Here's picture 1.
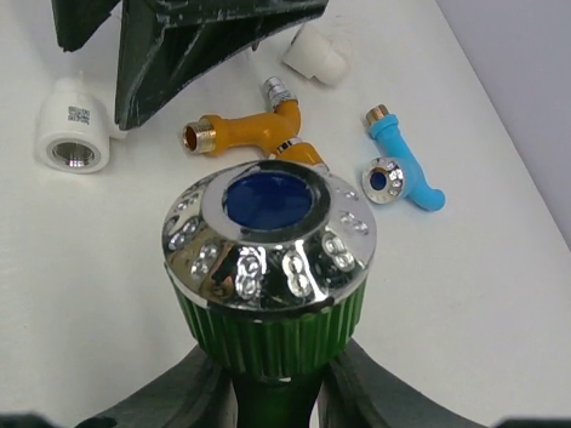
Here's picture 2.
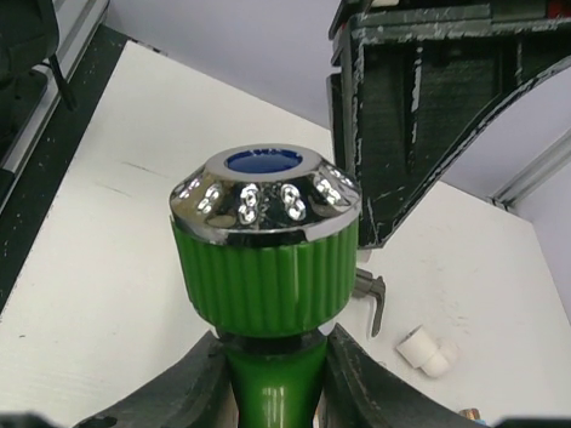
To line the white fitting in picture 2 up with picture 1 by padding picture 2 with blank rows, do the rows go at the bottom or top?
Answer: bottom
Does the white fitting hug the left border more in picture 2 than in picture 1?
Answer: no
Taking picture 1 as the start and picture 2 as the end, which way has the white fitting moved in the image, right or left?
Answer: right
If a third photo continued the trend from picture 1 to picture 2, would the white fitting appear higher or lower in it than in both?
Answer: lower
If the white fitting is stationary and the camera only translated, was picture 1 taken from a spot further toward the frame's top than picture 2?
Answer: no
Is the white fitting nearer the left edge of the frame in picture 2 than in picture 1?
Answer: no
